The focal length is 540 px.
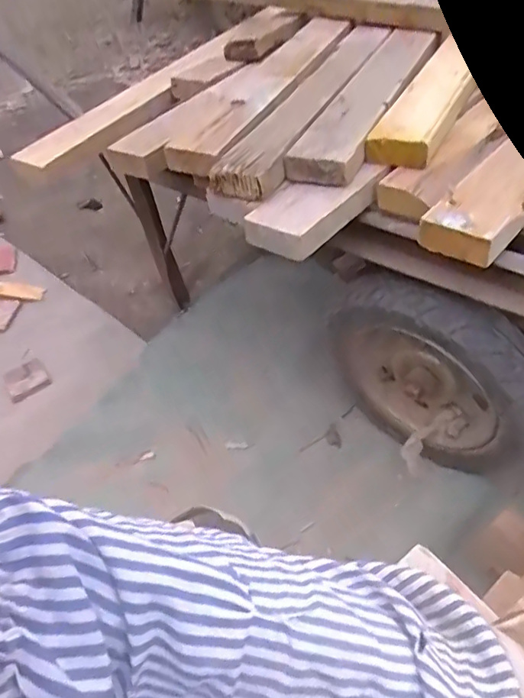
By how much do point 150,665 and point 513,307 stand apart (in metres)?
0.601

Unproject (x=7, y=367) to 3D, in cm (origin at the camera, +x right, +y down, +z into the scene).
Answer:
(-61.3, 4.5, 129.6)

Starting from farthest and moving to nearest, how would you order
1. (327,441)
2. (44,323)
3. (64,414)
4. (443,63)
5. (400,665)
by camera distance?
(44,323) → (64,414) → (327,441) → (443,63) → (400,665)

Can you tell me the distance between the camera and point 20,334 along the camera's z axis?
1.331 metres

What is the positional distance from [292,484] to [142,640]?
0.796 meters

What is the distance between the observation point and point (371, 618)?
287 mm

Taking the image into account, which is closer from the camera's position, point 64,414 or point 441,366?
point 441,366

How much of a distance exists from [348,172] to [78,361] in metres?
0.758

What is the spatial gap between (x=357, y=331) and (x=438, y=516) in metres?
0.348

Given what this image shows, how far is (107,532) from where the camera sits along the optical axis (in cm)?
22.3

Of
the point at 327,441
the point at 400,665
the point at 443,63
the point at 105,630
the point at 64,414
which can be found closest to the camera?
the point at 105,630

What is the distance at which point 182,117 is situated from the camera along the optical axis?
3.017 feet

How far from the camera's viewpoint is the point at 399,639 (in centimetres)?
28.9

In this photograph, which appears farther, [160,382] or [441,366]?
[160,382]

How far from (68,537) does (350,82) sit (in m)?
0.816

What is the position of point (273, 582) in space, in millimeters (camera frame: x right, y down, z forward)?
(6, 117, 270)

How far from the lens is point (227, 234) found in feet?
4.811

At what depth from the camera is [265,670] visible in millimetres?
245

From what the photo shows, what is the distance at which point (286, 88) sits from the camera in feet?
2.798

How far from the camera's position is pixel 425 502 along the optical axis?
36.39 inches

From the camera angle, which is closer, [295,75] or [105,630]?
[105,630]

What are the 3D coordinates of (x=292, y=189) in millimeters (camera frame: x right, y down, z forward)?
(39, -207, 698)

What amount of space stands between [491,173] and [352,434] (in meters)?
0.542
